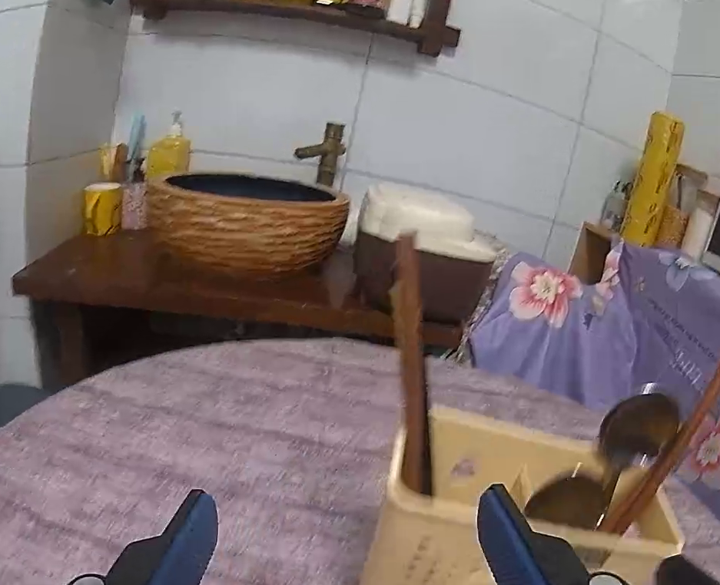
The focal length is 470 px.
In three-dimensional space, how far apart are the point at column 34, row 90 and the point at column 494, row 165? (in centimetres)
105.5 cm.

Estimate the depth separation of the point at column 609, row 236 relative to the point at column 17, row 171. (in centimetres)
48.3 cm.

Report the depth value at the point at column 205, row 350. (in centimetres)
53.5 cm.

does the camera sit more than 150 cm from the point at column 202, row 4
No.

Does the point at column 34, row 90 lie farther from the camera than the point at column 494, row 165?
No.

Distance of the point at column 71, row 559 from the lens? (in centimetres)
23.5 cm.

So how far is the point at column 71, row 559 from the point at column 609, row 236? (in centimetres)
129.1 cm.

